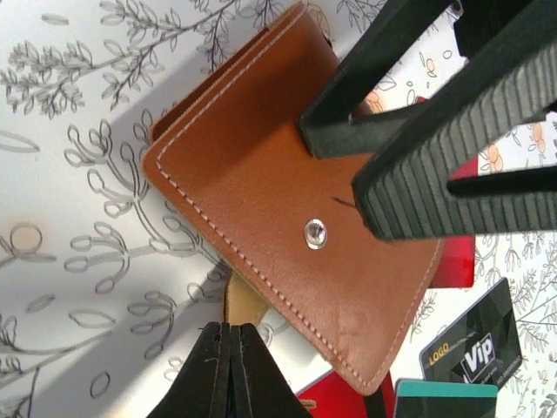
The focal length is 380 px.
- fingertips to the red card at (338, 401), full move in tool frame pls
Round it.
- It's 4 cm to the right, 5 cm down and 2 cm forward.
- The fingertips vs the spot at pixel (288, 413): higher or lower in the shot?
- The fingertips are higher in the shot.
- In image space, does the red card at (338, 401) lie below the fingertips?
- Yes.
